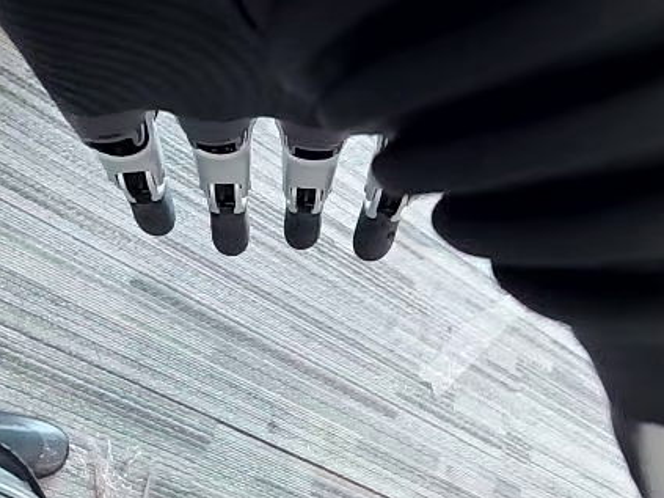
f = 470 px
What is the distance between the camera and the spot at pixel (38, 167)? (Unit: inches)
Somewhere near 20.8 inches.
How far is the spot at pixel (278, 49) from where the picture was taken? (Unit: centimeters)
About 6.3 centimeters.
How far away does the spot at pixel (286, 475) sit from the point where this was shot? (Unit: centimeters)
58.6 centimeters.
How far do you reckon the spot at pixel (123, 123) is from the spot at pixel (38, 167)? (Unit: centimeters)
About 51.6 centimeters.
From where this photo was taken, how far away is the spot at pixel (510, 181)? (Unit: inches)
It's 2.6 inches away.
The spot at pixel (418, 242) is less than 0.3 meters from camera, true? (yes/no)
No
